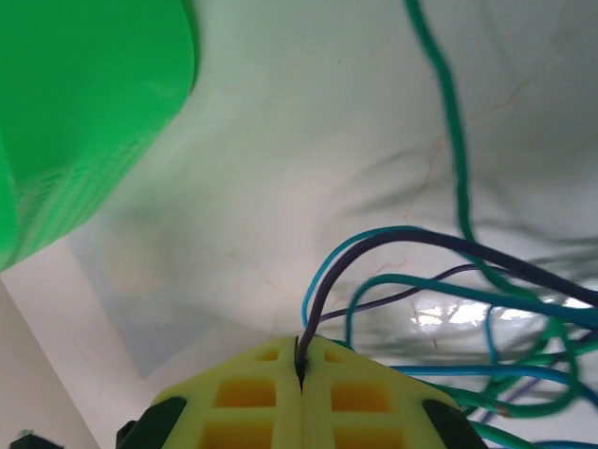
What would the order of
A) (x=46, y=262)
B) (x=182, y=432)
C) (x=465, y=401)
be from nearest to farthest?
(x=182, y=432), (x=465, y=401), (x=46, y=262)

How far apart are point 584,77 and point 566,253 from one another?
0.151ft

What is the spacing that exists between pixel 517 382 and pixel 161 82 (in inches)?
6.52

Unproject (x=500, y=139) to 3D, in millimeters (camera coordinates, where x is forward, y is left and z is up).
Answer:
(102, -56, 23)

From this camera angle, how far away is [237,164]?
0.167 m

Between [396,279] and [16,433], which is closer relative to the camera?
[396,279]

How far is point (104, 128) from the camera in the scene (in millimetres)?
120

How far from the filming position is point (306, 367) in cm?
7.5

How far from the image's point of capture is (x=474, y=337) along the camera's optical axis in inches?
5.09

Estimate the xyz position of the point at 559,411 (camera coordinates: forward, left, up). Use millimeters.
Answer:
(120, -85, -61)

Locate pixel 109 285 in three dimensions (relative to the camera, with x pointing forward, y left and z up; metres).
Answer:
(0.315, 0.161, -0.052)

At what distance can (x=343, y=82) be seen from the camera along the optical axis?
0.123 metres

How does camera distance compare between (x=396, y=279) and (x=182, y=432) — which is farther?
(x=396, y=279)

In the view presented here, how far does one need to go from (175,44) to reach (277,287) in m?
0.114

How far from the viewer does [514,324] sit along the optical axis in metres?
0.119

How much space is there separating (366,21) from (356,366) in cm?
9.7

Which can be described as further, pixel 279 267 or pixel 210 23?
pixel 279 267

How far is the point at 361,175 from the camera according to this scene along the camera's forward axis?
0.432ft

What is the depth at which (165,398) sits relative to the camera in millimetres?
64

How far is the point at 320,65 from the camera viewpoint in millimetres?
125

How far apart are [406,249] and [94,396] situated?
540mm

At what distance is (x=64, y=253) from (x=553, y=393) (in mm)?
386

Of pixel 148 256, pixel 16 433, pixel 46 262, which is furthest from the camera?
pixel 16 433
